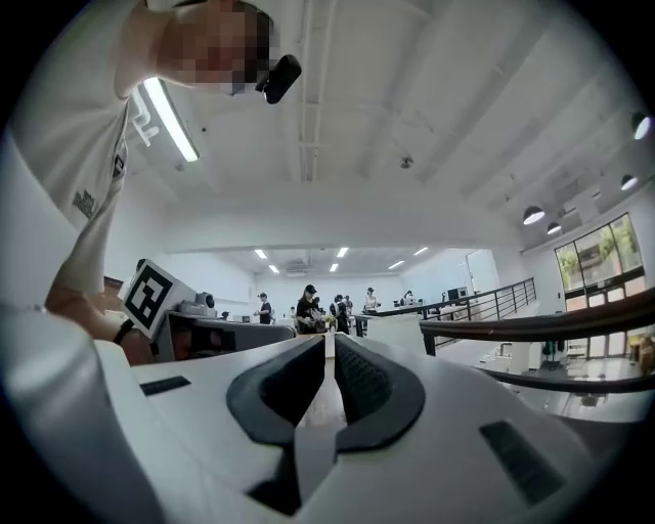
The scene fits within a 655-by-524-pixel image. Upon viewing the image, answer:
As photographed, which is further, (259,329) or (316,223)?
(316,223)

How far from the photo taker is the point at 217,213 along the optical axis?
2.53 meters

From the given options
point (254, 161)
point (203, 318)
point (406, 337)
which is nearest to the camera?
point (203, 318)

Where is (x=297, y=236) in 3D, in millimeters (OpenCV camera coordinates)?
(-540, -388, 2593)

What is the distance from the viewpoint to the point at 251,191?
2.69 m

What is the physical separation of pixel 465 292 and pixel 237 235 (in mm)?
5647

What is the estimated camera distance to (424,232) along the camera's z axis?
118.19 inches

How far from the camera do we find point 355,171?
2.74 metres

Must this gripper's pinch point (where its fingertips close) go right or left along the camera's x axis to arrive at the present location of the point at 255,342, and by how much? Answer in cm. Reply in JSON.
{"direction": "left", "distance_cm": 6.7}

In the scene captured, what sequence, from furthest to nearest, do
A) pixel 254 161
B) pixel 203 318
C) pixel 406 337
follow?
pixel 254 161 → pixel 406 337 → pixel 203 318

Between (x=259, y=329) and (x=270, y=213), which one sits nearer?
(x=259, y=329)

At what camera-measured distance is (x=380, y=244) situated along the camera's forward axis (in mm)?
2797

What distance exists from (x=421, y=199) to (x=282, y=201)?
301.0 cm

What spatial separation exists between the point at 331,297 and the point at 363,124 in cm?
487.5

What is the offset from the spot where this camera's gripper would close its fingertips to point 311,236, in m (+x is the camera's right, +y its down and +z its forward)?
(-0.289, -0.443, 2.516)

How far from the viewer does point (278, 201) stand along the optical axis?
2701 mm

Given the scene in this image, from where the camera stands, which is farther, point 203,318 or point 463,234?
point 463,234

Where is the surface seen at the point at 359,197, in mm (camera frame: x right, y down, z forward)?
(613, -1243, 2908)

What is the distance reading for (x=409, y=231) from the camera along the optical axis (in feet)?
9.68

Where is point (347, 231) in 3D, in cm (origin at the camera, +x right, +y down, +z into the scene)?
(33.4, -49.9, 273.3)

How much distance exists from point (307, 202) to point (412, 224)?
2.21 m

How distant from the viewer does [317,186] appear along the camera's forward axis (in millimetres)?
2843

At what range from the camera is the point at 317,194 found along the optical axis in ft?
9.22

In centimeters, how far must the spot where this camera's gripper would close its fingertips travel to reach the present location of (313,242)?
253.6

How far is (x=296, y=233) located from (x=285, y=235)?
19.6cm

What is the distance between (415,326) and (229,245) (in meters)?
2.89

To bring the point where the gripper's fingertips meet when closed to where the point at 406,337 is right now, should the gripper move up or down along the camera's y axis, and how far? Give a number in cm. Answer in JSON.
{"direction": "down", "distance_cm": 11.6}
